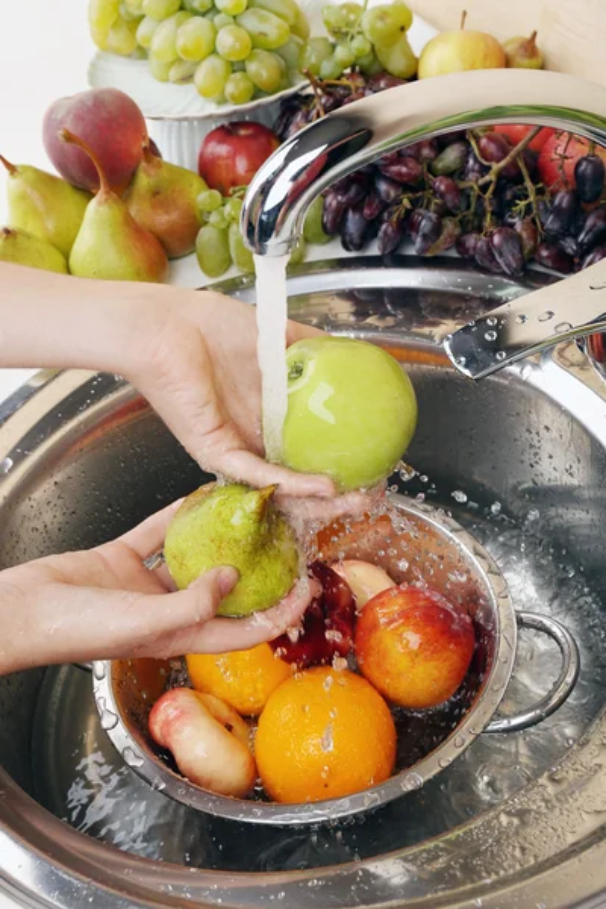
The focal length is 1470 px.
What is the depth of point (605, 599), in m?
0.910
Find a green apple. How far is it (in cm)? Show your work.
Pixel: (346, 411)
Edge pixels: (329, 338), (364, 487)
Span in the image = √((364 − 329)² + (487 − 338)²) = 153 px
Real span ≈ 8.2 cm
Depth = focal length × real span ÷ span in the image = 1470 × 8.2 ÷ 153 = 78.8 cm
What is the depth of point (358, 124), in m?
0.601
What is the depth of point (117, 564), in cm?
86.5
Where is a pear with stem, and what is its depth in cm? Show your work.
Pixel: (112, 237)
Edge pixels: (61, 131), (135, 279)
Span in the image = √((135 − 61)² + (279 − 131)²) = 165 px
Real span ≈ 11.2 cm
Depth = focal length × real span ÷ span in the image = 1470 × 11.2 ÷ 165 = 99.8 cm
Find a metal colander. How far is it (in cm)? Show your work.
Pixel: (421, 732)
Edge pixels: (131, 764), (549, 618)
Span in the image = √((549 − 131)² + (764 − 618)²) = 443 px
Real span ≈ 25.8 cm
Depth = focal length × real span ÷ span in the image = 1470 × 25.8 ÷ 443 = 85.6 cm
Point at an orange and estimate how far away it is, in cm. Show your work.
Pixel: (324, 737)
Edge pixels: (258, 768), (387, 706)
Span in the image = √((387 − 258)² + (768 − 706)²) = 143 px
Real span ≈ 7.7 cm
Depth = focal length × real span ÷ span in the image = 1470 × 7.7 ÷ 143 = 79.2 cm
